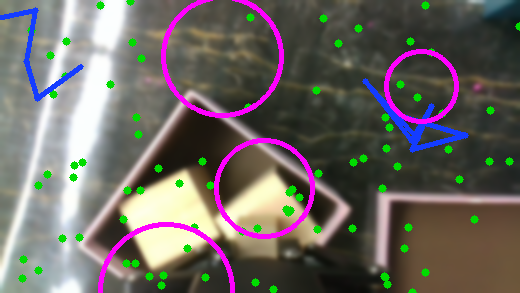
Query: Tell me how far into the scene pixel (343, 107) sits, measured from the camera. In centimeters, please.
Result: About 33.4 centimeters.
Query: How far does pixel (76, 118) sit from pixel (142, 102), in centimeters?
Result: About 6.4 centimeters.
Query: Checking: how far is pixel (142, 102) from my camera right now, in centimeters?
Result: About 34.3 centimeters.
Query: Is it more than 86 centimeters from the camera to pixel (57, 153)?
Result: No.
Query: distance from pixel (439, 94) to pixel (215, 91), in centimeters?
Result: About 20.2 centimeters.
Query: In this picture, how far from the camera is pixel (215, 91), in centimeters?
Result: About 33.9 centimeters.
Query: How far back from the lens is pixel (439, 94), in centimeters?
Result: About 33.0 centimeters.
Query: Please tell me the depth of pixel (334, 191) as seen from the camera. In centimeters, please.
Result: About 32.2 centimeters.
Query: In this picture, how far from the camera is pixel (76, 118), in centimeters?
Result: About 34.7 centimeters.
